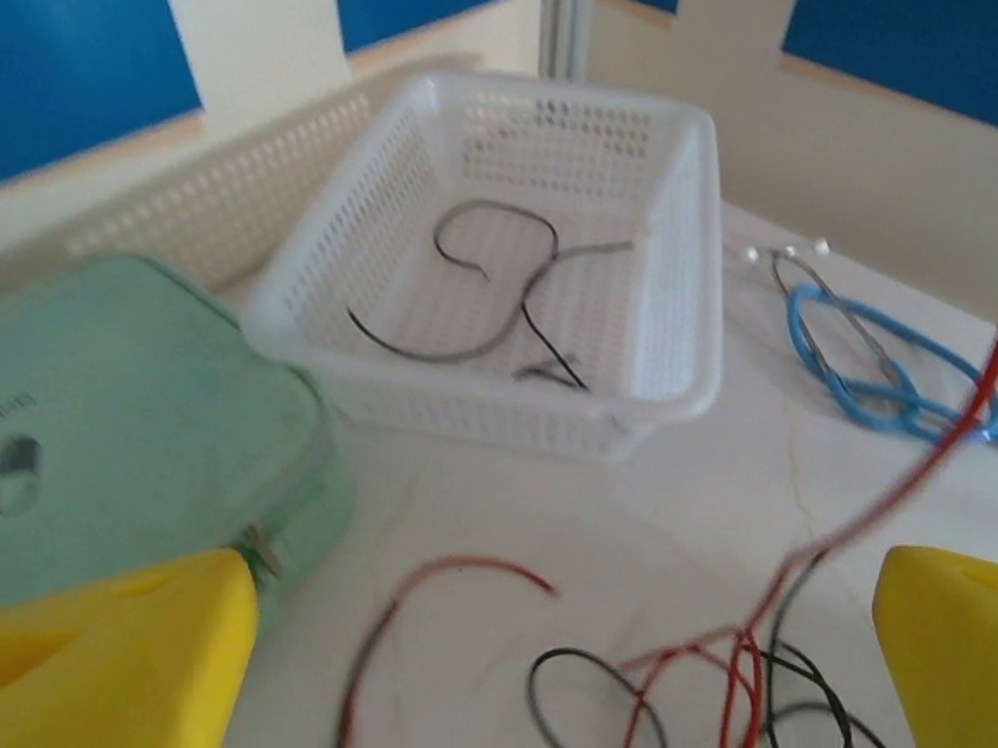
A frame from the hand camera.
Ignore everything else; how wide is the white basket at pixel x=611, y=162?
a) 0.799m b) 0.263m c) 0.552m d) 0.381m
b)
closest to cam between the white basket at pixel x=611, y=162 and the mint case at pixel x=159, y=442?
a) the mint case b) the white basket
a)
